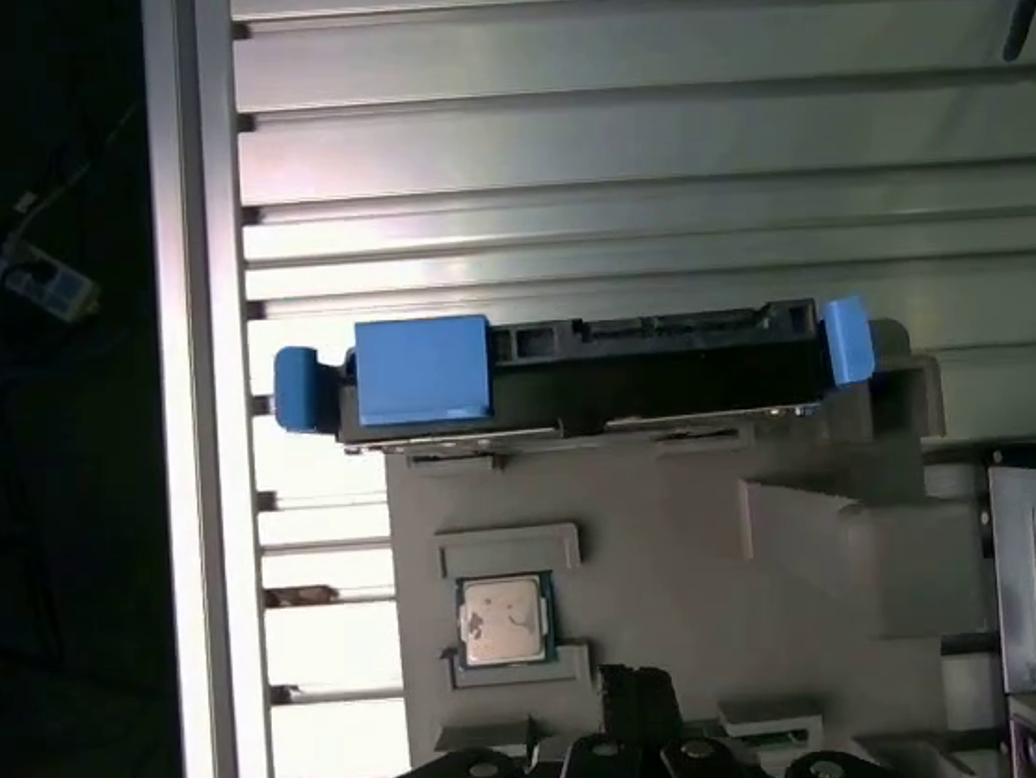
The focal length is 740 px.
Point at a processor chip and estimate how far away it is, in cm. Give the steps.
Location: (501, 609)
Endpoints: (459, 623), (548, 617)
Span in the image = √((548 − 459)² + (623 − 617)²) = 89 px
Actual span ≈ 3.5 cm
Distance from the camera = focal length × actual span ÷ span in the image = 740 × 3.5 ÷ 89 = 29.1 cm
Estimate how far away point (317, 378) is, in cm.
14.4
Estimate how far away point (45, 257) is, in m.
1.091
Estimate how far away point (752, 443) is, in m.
0.298
